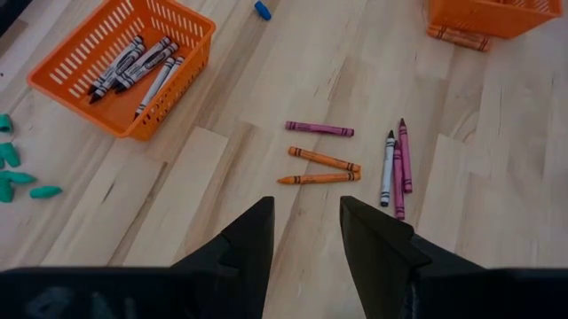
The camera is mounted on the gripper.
Prompt: Identify whether the orange tray at <154, 19> is left or right of the gripper in the image.
a) right
b) left
Response: b) left

Prompt: How far vertically does the orange tray at <154, 19> sit from the gripper's forward line, in the gripper's own frame?
a) down: 10 cm
b) up: 10 cm
Response: b) up: 10 cm

Prompt: Relative to where the hand is now, is the orange crayon at <312, 156> left or right?
a) left
b) right
Response: b) right

Prompt: Are the gripper fingertips closer than 39 cm to the magenta crayon at <293, 125>?
a) No
b) Yes
Response: b) Yes

Prompt: Measured only along the gripper's pointing direction, how far away from the fingertips is the orange tray at <154, 19>?
a) 55 cm
b) 27 cm
Response: b) 27 cm

Prompt: How much more must the gripper move forward for its fingers to be level with the orange crayon at <312, 156>?
a) 21 cm
b) 45 cm
Response: a) 21 cm

